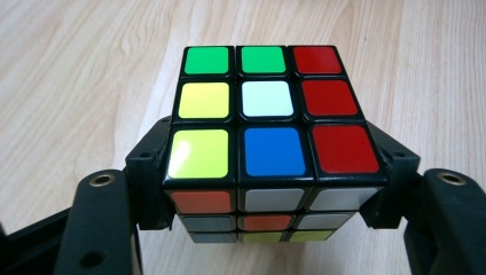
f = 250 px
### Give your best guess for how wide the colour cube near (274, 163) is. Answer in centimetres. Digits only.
6.1

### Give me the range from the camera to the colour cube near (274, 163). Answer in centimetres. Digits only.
7.0

